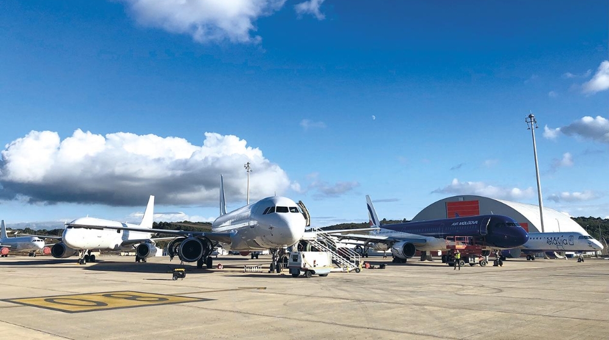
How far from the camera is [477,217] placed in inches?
1537

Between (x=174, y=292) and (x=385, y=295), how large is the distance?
293 inches

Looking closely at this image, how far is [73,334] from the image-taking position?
8.08 meters

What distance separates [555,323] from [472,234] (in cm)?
3043

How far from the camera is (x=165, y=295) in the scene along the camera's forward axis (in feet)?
46.7

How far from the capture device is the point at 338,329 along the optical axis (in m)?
8.60

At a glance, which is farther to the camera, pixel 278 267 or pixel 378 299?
pixel 278 267

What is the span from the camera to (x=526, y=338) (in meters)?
7.75

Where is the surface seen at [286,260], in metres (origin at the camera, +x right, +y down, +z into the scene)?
(-1.16, 5.83, 27.47)

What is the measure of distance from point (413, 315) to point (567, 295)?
7.70 meters

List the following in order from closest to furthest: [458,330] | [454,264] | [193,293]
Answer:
1. [458,330]
2. [193,293]
3. [454,264]

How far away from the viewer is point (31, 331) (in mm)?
8375

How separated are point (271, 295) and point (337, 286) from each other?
413 cm

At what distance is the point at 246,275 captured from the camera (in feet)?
78.0

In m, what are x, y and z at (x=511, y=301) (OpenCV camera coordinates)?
(6.33, 4.01, 12.96)

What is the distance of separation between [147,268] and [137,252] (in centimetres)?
1042

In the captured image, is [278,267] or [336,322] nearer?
[336,322]

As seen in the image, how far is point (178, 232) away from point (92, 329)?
2278 cm

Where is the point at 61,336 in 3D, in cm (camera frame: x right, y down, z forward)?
(-454, 311, 795)

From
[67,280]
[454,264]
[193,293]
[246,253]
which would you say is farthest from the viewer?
[246,253]

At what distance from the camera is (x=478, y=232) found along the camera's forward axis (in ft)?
123

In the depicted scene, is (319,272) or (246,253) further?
(246,253)

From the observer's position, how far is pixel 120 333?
324 inches
